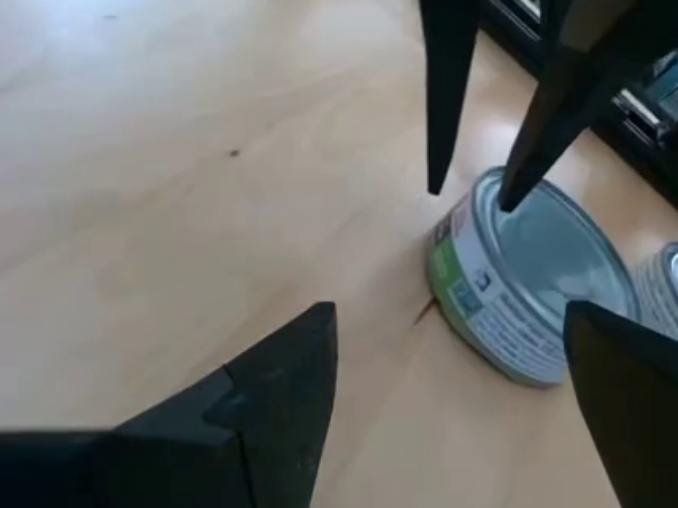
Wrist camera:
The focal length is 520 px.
[request] Teleop check — nudging the hand 3 centimetres forward, would it still be short of the silver-lidded tin located at (520,261)? Yes or no?
[reply] Yes.
[request] If you want to line up with the silver-lidded tin located at (520,261), is it a left or a right move?
[reply] Right.
